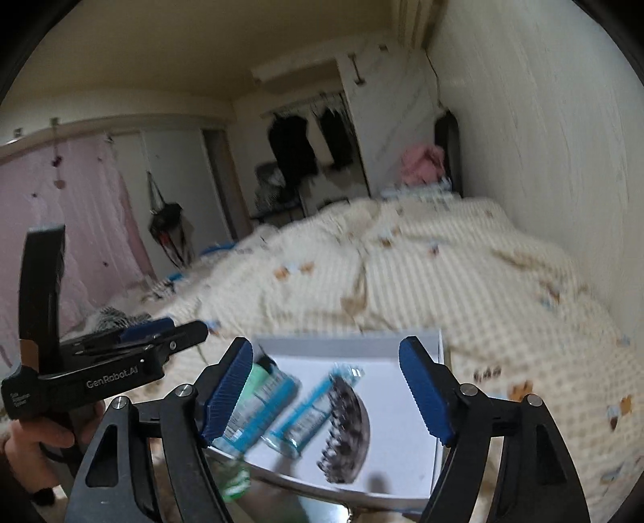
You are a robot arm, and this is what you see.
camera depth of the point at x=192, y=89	1.57 meters
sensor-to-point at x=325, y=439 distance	0.20 meters
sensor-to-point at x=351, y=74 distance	1.51 meters
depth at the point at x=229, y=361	0.09 meters
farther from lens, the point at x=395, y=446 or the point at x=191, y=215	The point at x=191, y=215
